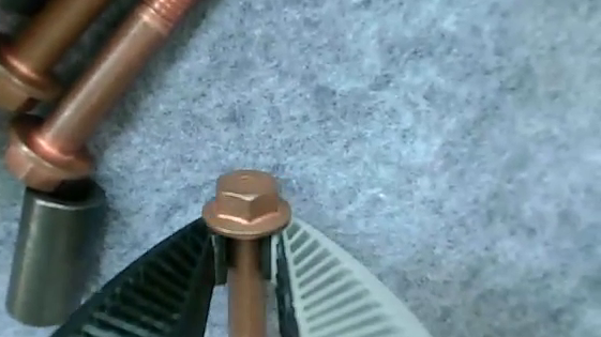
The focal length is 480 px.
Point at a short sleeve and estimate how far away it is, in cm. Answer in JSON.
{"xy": [53, 253], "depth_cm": 10.7}
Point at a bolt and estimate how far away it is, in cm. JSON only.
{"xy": [246, 321], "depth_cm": 11.8}
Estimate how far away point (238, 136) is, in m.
0.112
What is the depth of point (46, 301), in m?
0.111
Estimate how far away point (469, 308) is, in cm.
12.3
